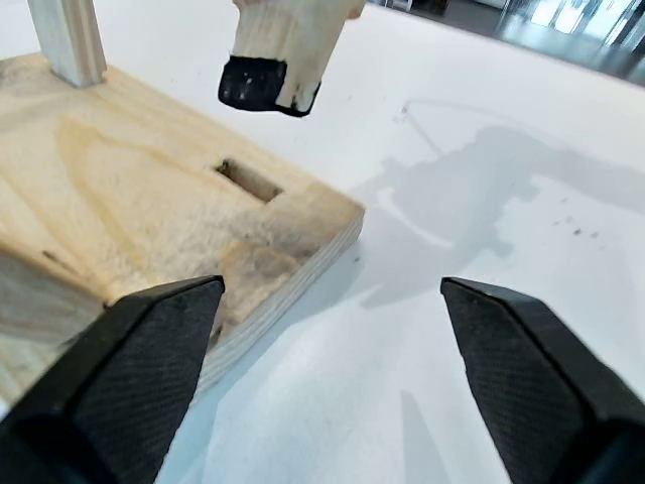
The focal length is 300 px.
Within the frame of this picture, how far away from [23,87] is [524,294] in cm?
27.4

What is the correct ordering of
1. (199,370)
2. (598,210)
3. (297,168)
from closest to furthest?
(199,370) → (297,168) → (598,210)

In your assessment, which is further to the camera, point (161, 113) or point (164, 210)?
point (161, 113)

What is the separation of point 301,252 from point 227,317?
4.1cm

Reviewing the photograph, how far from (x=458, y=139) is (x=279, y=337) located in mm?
234

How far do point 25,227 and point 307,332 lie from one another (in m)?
0.119

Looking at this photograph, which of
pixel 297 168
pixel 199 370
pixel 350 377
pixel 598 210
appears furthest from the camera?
pixel 598 210

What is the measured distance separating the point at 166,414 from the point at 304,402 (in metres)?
0.057

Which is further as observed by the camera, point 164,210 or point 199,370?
point 164,210

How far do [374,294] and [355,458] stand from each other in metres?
0.070

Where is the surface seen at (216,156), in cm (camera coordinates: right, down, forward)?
(-6.0, -5.7, 16.3)

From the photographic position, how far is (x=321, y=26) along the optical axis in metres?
0.097

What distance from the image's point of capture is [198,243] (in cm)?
12.5

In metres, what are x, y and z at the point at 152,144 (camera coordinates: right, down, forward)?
(-0.093, -0.063, 0.161)

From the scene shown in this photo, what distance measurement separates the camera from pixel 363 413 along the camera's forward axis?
0.117 m

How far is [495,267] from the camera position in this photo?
174mm

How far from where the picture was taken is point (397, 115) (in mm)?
277

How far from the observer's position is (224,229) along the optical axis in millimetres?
132

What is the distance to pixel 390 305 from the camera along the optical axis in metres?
0.150

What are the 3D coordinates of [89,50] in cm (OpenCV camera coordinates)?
(-14.3, -12.7, 18.0)

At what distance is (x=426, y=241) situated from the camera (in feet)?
0.591

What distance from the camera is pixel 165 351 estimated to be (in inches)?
2.72

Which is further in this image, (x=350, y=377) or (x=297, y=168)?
(x=297, y=168)
